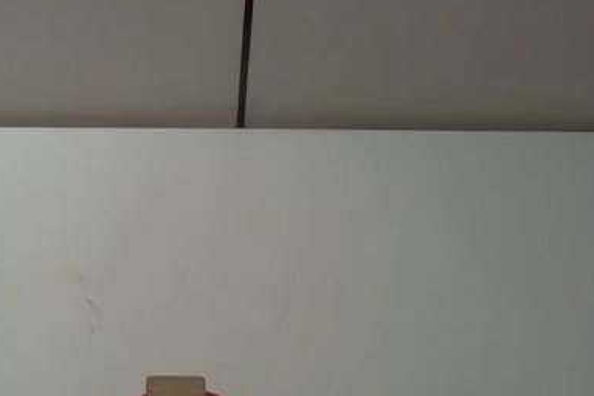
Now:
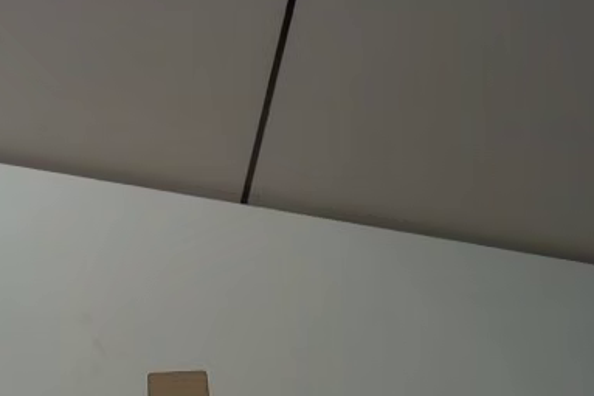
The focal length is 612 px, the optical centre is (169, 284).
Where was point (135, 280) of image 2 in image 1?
[137, 236]
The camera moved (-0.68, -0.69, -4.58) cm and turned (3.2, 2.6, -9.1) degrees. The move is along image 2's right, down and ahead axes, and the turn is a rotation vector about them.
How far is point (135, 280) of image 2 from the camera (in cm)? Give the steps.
Match in image 1: (137, 236)
Lens distortion: small
Corrected for the turn = (137, 236) rotated by (-3.2, -2.6, 9.1) degrees = (115, 263)
Shift in x = 115 - 135 = -20 px
Pixels from centre = 115 - 169 = -54 px
Depth = (focal length * move right - pixels from centre * move ahead) / shift = (612 * (-0.68) - (-54) * (-4.58)) / (-20) = (-416.16 - 247.32) / (-20) = -663.48 / (-20) = 33.2 cm
